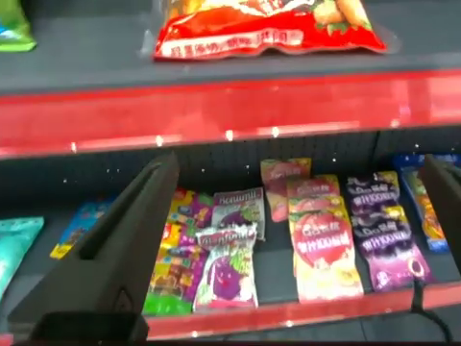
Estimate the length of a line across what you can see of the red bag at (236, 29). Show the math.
True size ≈ 15.5 cm
Edges: (161, 29), (372, 29)
Apparent size = 372 − 161 = 211 px
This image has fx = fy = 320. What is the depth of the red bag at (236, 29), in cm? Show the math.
Distance from the camera = focal length × true size ÷ apparent size = 320 × 15.5 ÷ 211 = 23.5 cm
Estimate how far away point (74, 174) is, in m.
0.63
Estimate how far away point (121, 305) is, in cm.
8.0
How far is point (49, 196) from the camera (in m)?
0.65
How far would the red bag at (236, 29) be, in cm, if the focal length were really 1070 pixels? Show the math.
Distance from the camera = focal length × true size ÷ apparent size = 1070 × 15.5 ÷ 211 = 78.6 cm
